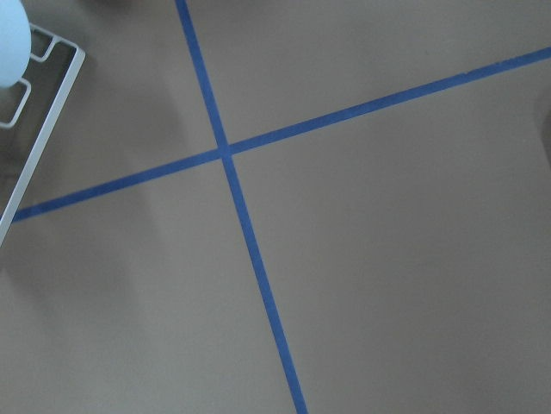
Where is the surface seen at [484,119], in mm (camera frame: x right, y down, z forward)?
(195, -84, 374)

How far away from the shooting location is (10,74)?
0.287m

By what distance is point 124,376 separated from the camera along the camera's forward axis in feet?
1.232

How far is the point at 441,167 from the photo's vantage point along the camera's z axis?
374 mm

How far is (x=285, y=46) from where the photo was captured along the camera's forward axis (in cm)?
37.9

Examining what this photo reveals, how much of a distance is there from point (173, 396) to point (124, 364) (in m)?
0.055

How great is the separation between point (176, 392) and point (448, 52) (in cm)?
40.7

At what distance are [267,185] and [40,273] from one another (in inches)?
9.10

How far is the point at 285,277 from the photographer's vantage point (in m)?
0.375

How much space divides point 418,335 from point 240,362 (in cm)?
16.8

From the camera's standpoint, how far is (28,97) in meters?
0.379

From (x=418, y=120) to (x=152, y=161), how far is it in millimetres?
253

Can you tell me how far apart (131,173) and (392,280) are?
26.5 centimetres

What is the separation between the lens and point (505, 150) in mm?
373

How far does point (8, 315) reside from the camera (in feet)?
1.241

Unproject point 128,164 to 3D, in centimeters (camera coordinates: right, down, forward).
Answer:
(-13.9, -4.3, 37.9)

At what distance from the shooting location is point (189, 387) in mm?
374

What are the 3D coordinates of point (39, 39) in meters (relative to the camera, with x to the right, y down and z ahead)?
(-0.222, -0.160, 0.374)
